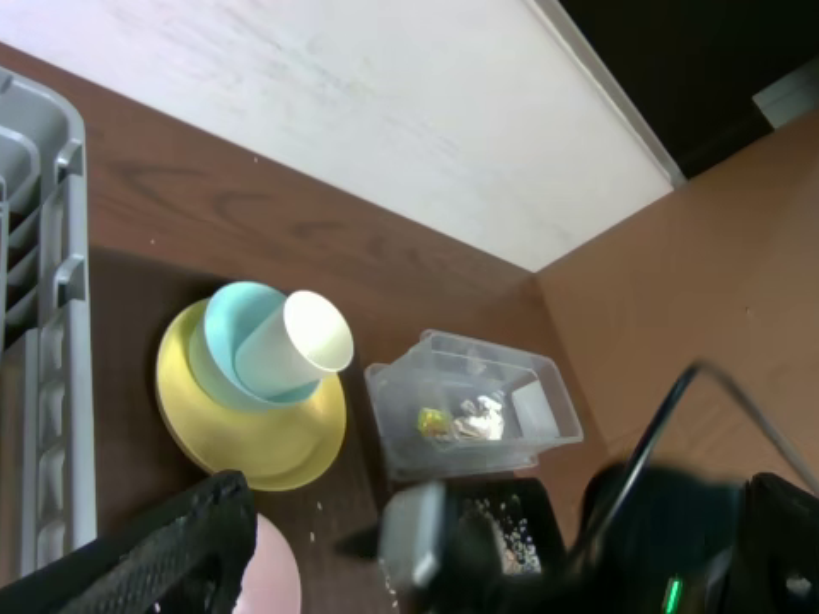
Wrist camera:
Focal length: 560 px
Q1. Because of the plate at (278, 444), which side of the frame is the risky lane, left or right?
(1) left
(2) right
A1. 1

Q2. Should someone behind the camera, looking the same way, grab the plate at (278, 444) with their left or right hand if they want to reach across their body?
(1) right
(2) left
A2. 1

